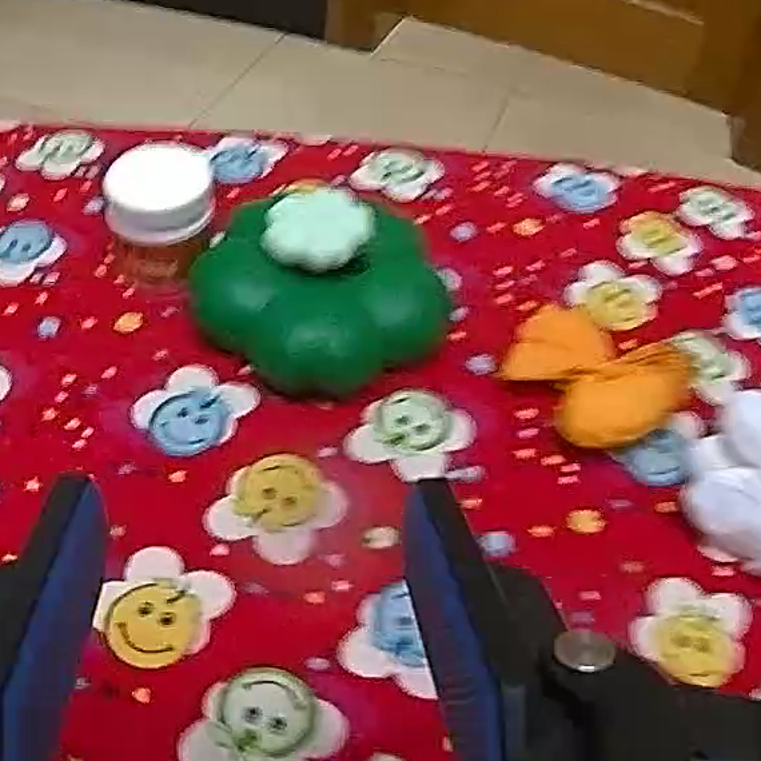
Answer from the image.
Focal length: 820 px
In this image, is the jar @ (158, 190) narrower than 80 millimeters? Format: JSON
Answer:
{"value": true}
